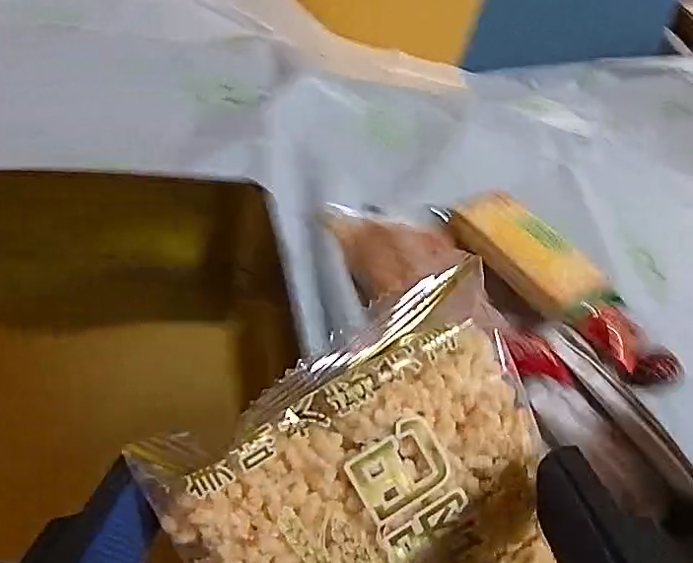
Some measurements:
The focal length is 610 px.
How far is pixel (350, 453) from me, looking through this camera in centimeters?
10.5 centimetres.
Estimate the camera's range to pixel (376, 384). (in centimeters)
11.1 centimetres.
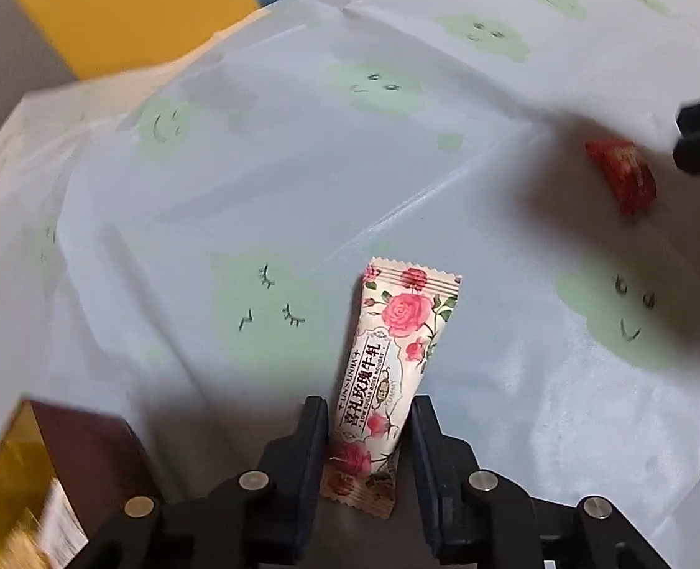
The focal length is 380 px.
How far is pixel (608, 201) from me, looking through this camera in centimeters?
13.9 centimetres.
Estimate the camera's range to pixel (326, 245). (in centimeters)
15.6 centimetres.
